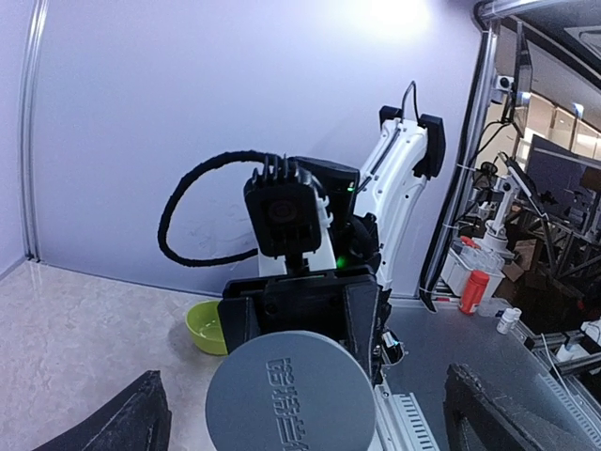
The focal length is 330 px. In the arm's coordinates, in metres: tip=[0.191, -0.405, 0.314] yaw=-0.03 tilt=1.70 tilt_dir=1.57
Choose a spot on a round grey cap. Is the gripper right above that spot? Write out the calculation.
Round grey cap: pixel (291, 390)
Going straight down, the gripper lands at: (305, 390)
Error right in the image ≈ -0.006 m
Error up in the image ≈ -0.006 m
Image right, in the arm's axes = (cos(yaw), sin(yaw)) = (cos(-0.03), sin(-0.03)) = (1.000, -0.030)
Image up, in the arm's axes = (-sin(yaw), cos(yaw)) = (0.030, 1.000)
Move = error right × image right + error up × image up = -0.006 × (1.000, -0.030) + (-0.006) × (0.030, 1.000) = (-0.006, -0.006) m
New position = tip + move = (0.191, -0.405) + (-0.006, -0.006) = (0.185, -0.411) m
Length of the move = √((-0.006)² + (-0.006)²) = 0.008 m
Lined up (within 0.02 m)? 0.008 < 0.02, so yes
